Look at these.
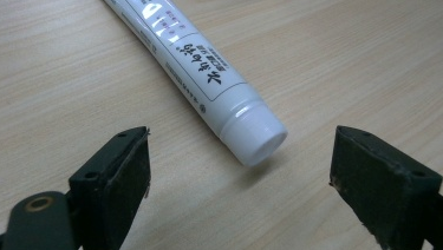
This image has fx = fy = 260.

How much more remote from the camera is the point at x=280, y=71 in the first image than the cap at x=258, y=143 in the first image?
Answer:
Roughly 0.056 metres farther from the camera.
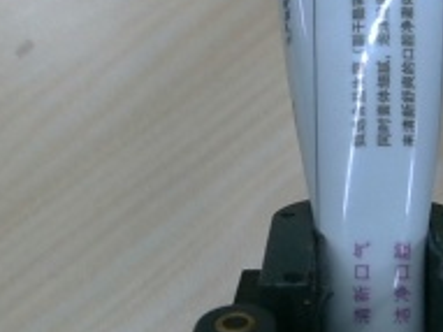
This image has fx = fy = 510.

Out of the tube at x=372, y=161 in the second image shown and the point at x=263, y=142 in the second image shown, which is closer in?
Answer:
the tube at x=372, y=161 in the second image shown
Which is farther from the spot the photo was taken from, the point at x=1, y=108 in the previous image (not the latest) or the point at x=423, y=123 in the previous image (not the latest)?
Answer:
The point at x=423, y=123 in the previous image (not the latest) is more distant.
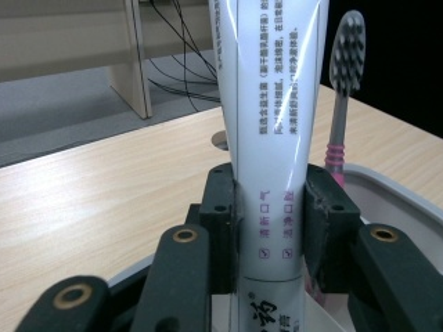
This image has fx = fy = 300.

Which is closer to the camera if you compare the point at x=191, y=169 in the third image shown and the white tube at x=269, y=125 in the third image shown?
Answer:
the white tube at x=269, y=125 in the third image shown
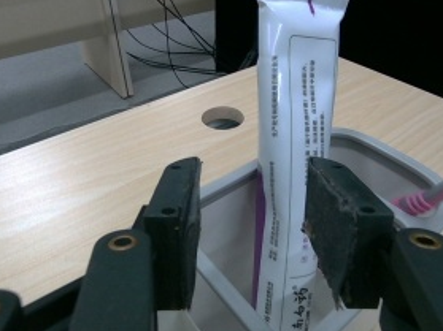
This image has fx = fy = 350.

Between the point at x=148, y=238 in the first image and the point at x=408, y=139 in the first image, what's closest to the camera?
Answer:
Closer: the point at x=148, y=238 in the first image
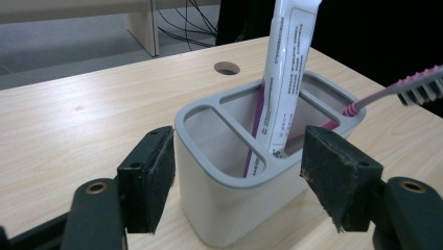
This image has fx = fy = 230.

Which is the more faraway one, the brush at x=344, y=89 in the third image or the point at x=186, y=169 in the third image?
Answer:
The point at x=186, y=169 in the third image sits farther back.
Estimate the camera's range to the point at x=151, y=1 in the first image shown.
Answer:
Somewhere near 0.161 metres.
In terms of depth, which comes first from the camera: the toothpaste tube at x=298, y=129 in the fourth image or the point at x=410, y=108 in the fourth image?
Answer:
The nearer one is the toothpaste tube at x=298, y=129 in the fourth image.
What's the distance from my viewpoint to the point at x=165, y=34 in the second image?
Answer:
Approximately 0.233 metres.
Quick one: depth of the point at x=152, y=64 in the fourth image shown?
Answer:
Looks like 1.919 metres.
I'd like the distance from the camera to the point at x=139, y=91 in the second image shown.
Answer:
It's roughly 0.223 metres from the lens.
